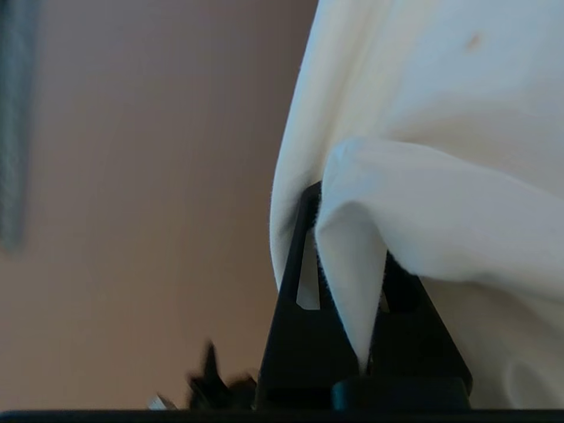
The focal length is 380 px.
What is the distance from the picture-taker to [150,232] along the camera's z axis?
1223 mm

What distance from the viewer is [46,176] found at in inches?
42.23

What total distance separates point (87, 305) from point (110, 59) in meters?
0.718

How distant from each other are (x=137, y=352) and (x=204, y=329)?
0.733ft

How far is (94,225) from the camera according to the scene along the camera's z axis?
114.8cm

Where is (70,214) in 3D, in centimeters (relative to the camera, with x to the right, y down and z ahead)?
(-59.2, 0.8, 111.5)

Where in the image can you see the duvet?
[347,282]

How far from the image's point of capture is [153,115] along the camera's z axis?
116.1 cm

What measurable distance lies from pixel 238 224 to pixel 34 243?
590mm

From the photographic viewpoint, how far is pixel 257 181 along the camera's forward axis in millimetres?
1354

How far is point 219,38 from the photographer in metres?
1.201

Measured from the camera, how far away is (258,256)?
4.646ft

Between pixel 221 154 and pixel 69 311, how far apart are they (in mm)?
652

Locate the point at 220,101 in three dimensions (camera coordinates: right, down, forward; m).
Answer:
(-0.196, -0.352, 1.241)

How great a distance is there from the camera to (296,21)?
51.23 inches
